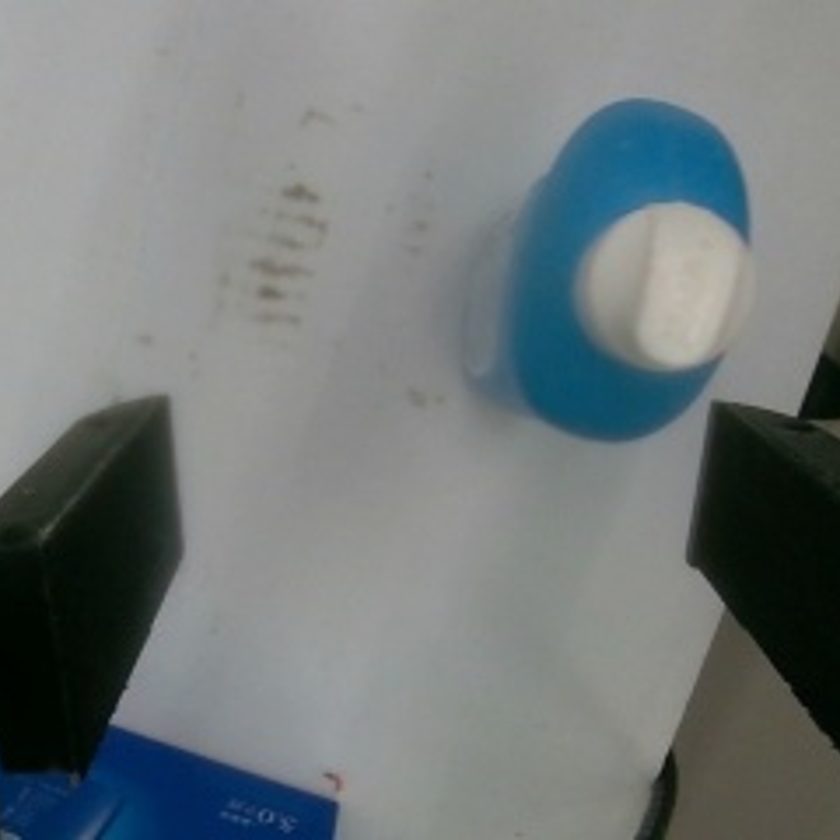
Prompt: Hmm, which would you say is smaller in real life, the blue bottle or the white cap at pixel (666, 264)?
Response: the white cap

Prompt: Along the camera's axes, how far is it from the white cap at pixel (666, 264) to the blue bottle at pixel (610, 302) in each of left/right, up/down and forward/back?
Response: left by 0.9 centimeters, down by 0.6 centimeters, forward by 0.6 centimeters

